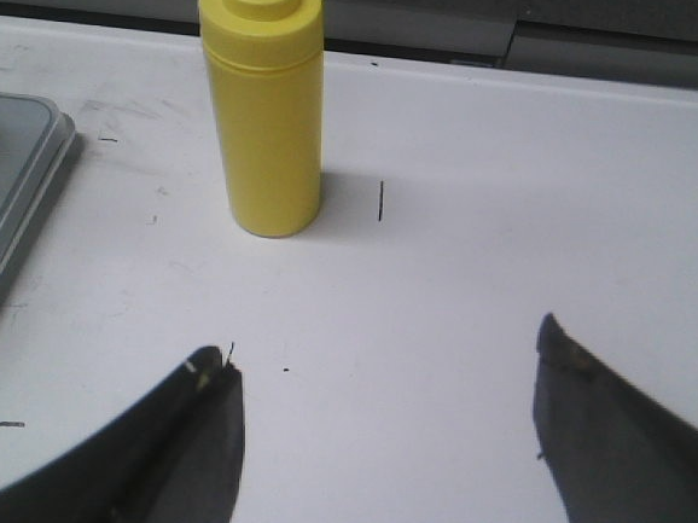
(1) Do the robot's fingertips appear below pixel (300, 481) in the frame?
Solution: no
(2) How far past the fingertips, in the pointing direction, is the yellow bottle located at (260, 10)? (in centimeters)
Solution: 19.6
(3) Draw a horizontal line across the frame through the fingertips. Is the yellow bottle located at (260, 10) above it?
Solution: yes
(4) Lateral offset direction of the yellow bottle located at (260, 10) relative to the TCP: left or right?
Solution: left
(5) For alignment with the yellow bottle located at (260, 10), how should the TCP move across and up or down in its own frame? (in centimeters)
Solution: 5.7 left, 6.6 up
